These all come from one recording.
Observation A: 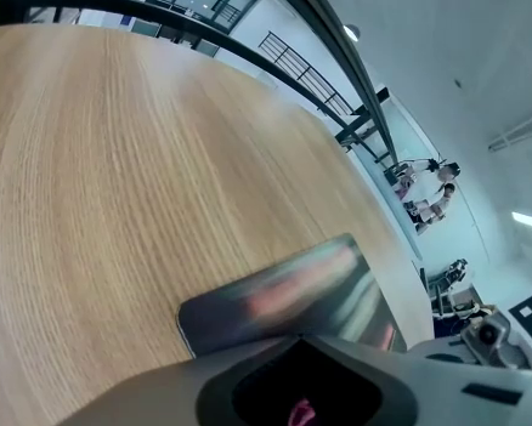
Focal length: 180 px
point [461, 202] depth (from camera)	281.3 centimeters
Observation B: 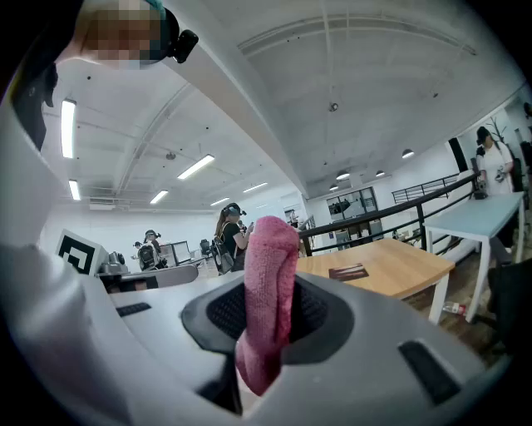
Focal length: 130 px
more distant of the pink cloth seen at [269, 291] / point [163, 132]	Point [163, 132]
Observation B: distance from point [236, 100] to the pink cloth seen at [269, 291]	117.3 centimeters
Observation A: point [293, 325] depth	10.1 centimeters
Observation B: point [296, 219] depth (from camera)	572.7 centimeters
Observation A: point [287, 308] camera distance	10.6 centimeters
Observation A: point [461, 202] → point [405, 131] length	237.2 centimeters
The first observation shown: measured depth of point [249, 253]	11.5 centimeters
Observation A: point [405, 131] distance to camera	399.1 centimeters
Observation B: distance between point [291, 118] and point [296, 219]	420.3 centimeters
